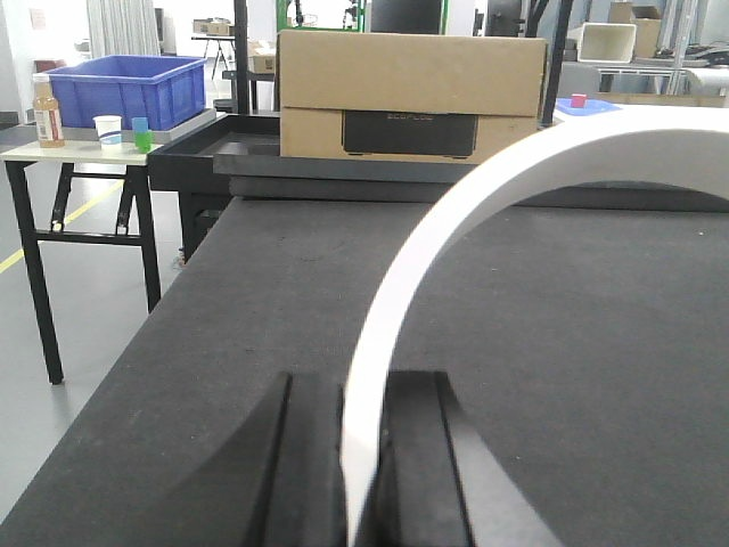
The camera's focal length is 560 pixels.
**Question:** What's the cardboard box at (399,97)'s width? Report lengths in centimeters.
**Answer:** Around 21.2 centimeters, I'd say.

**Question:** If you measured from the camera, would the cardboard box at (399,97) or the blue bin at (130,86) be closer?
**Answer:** The cardboard box, I think.

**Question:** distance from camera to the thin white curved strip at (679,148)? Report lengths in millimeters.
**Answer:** Estimated at 135 millimeters.

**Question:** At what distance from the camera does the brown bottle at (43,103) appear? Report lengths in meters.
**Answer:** Its depth is about 1.546 meters.

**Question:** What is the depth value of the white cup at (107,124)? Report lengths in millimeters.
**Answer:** Approximately 1538 millimeters.

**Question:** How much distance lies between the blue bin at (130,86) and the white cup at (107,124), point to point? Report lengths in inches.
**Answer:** roughly 4.9 inches

